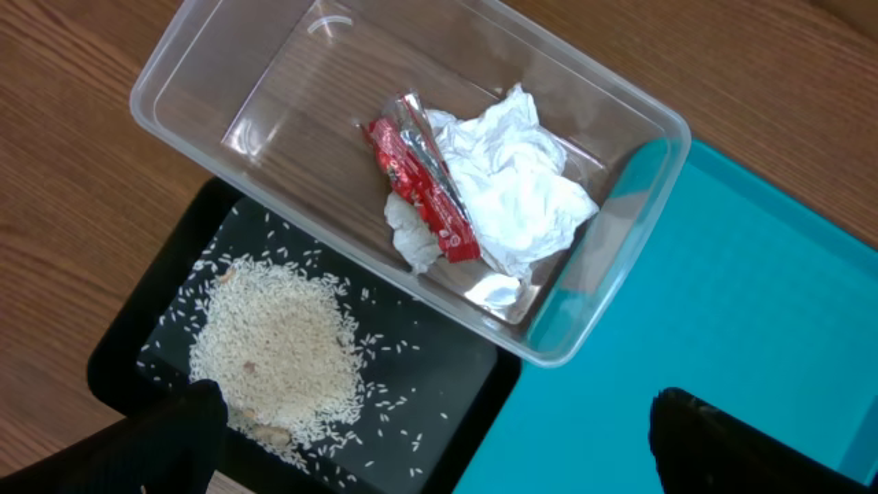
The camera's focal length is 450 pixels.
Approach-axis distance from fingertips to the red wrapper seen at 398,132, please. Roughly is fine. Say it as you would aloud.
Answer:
Two hundred fifty-seven millimetres.
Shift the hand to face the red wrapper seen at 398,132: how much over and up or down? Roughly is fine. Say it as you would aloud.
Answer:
Thirty-one millimetres left, then five millimetres up.
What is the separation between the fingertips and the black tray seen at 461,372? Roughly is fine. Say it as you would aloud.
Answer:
Two hundred seventy-seven millimetres.
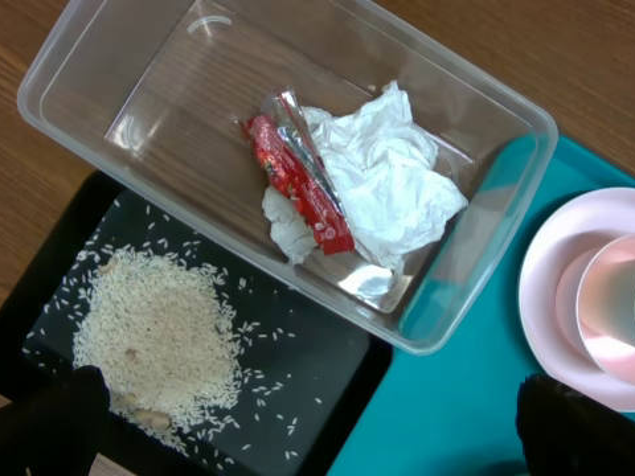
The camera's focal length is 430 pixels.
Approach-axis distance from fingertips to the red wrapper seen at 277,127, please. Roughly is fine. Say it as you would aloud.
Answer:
Two hundred fifty-six millimetres.
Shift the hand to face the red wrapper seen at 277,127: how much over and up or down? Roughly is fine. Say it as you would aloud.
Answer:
Twenty-nine millimetres left, then six millimetres up.
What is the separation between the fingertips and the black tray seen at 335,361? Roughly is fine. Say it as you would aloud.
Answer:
Two hundred seventy-eight millimetres.
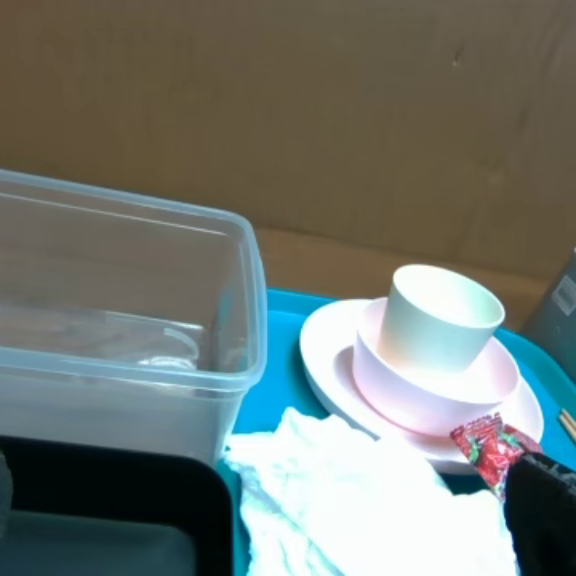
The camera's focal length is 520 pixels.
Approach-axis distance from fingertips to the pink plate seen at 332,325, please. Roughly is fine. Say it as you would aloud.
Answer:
Three hundred thirteen millimetres.
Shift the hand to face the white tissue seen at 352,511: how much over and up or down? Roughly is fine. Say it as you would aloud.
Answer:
Forty-five millimetres right, then one hundred thirty-seven millimetres down.
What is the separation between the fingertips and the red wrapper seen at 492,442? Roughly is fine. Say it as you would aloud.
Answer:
Two hundred forty-two millimetres.
